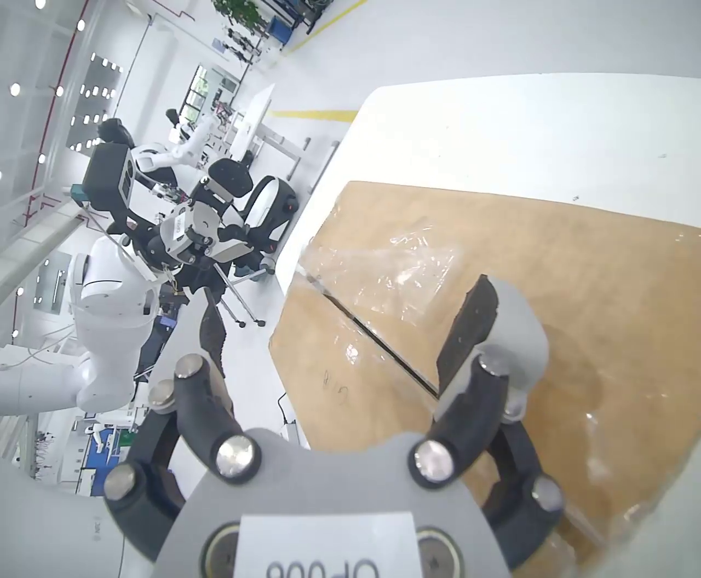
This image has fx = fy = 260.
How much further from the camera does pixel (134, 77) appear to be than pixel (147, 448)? 15.7 ft
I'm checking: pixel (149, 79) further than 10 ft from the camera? yes
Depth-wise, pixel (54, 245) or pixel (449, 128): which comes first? pixel (449, 128)
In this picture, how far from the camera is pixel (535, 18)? 3.3 ft
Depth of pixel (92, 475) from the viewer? 11.9 ft
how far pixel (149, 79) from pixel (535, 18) 22.5 ft
